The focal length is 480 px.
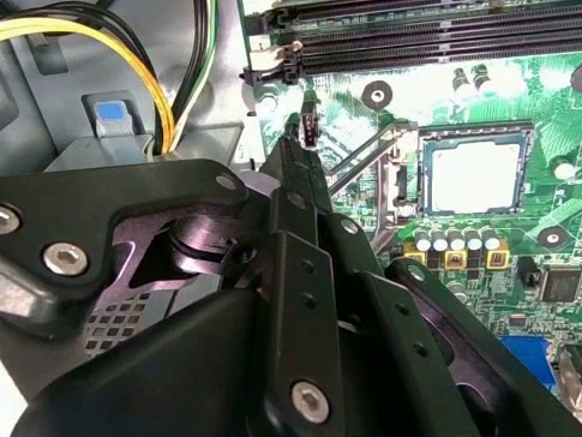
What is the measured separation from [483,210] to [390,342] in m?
0.14

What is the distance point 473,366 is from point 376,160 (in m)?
0.11

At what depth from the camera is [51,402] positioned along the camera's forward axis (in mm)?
54

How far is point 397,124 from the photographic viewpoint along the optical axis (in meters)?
0.19

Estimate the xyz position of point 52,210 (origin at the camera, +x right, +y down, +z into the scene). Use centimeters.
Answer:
(-4.0, -0.1, 7.6)

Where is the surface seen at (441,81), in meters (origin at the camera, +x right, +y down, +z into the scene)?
(0.057, -0.052, 0.182)

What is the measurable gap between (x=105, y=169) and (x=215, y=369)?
4.7 cm

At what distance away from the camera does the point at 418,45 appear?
170 millimetres

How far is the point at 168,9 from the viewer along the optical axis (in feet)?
0.60

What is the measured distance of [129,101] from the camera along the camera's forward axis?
211 millimetres

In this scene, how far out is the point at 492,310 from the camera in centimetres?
25.2

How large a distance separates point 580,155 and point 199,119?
0.16m

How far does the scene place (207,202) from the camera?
0.340ft

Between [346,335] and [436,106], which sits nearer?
[346,335]

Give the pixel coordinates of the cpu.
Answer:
[473,175]

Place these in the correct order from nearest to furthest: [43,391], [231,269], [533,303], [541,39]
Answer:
[43,391] → [231,269] → [541,39] → [533,303]

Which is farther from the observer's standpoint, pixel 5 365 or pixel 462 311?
pixel 462 311

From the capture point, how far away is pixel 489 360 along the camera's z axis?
0.336 ft
